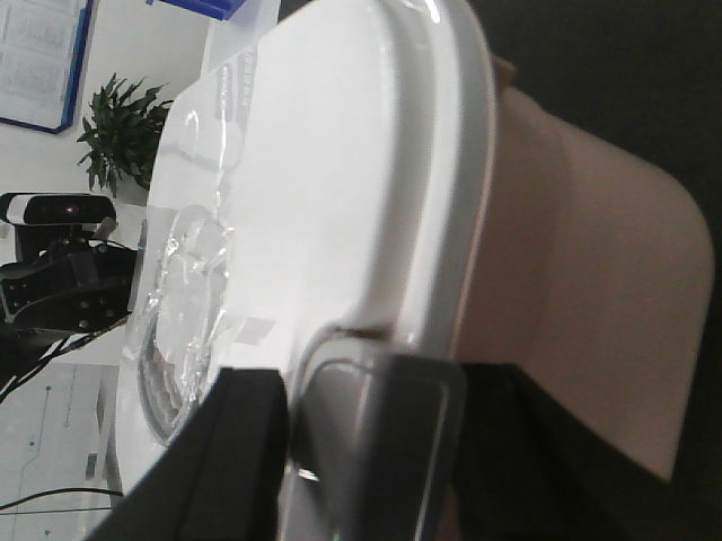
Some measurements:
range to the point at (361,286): 9.8 centimeters.
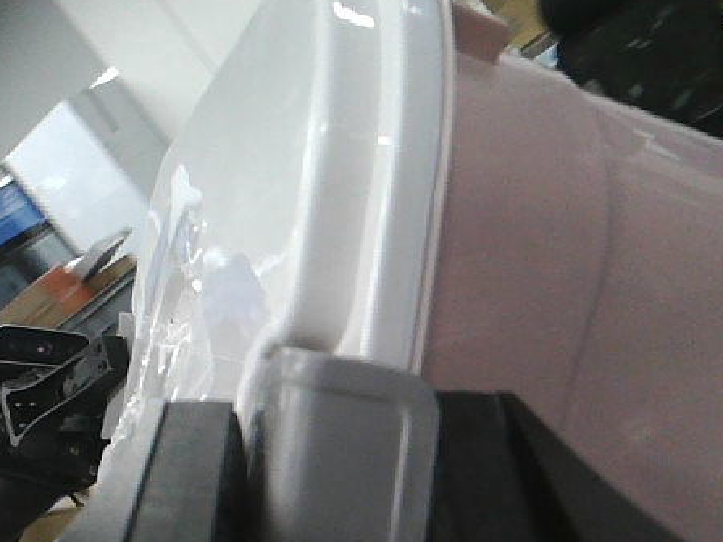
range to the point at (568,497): 8.8 centimeters.
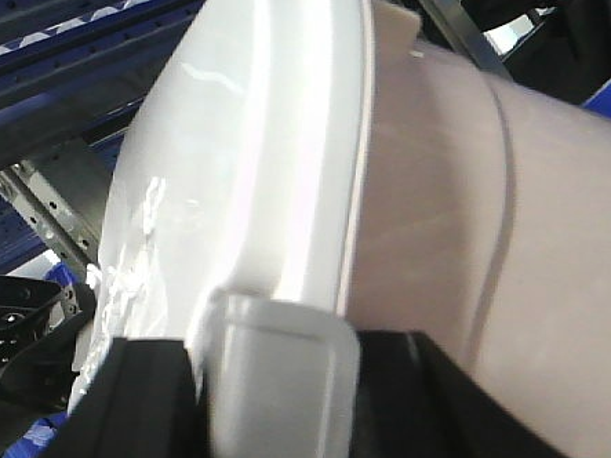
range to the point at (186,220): 14.5 centimeters.
